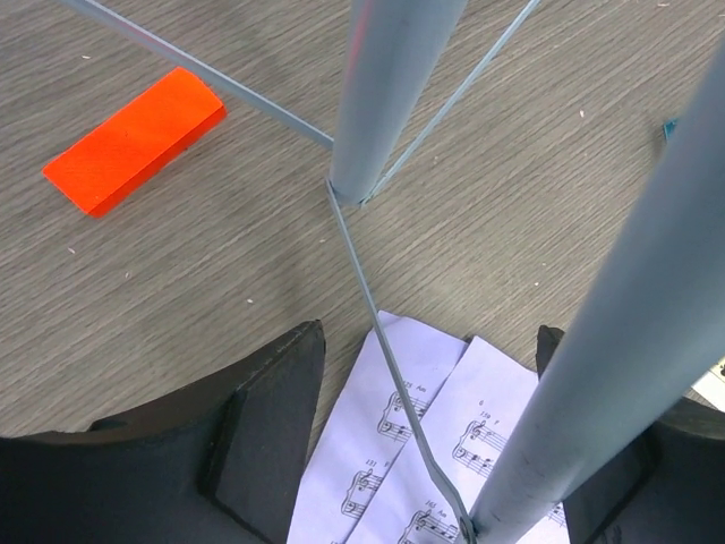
How far away along the pointing direction is the orange bar near <121, 153> from the gripper fingertips?
0.094 m
The gripper needs to line up with the orange bar near <121, 153>; what side-to-side move does that take?
left by 0.133 m
